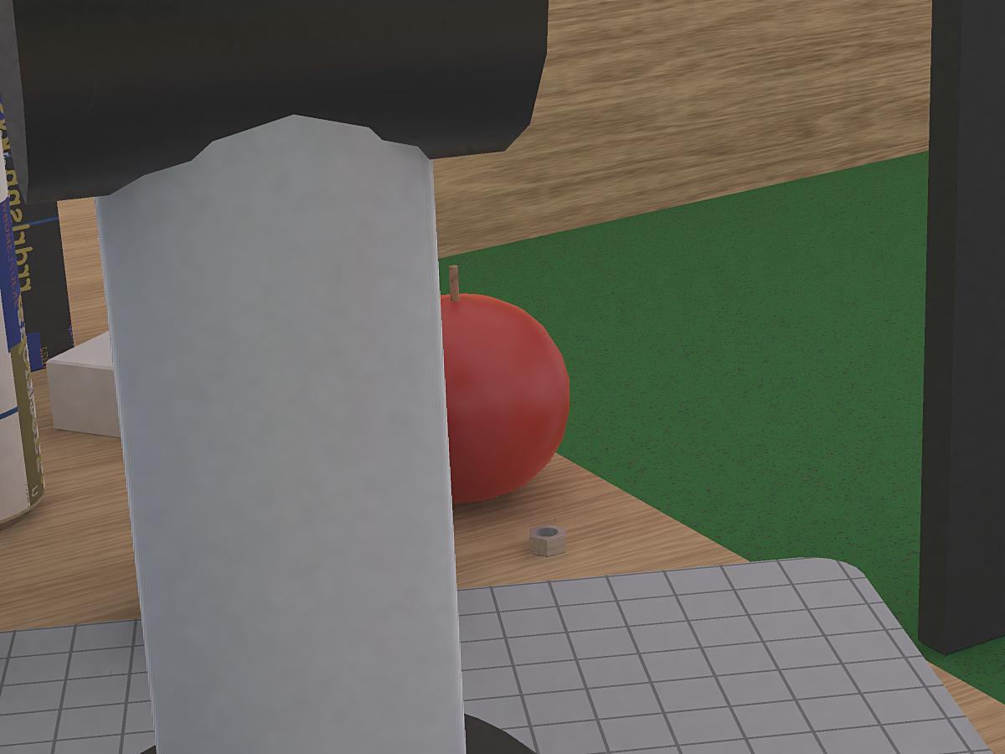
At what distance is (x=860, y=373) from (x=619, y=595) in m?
2.201

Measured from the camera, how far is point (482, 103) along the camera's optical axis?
302 mm

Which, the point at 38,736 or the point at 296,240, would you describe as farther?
the point at 38,736

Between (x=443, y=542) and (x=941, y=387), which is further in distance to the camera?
(x=941, y=387)

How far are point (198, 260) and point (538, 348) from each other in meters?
0.272

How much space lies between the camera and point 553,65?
11.015 ft

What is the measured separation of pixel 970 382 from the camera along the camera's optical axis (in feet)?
5.943

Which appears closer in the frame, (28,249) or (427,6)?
(427,6)

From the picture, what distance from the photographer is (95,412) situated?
65.0cm

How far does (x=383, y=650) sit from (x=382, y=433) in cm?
3.7

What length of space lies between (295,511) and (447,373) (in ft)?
0.797

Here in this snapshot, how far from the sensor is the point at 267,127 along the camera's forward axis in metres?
0.293

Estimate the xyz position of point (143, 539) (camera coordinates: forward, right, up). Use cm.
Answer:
(32.6, -5.8, -2.6)

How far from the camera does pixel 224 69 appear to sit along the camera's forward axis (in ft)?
0.927

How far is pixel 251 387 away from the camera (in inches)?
12.01

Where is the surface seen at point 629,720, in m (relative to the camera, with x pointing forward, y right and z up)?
(0.456, 0.029, -0.077)

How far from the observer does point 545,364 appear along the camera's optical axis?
566mm
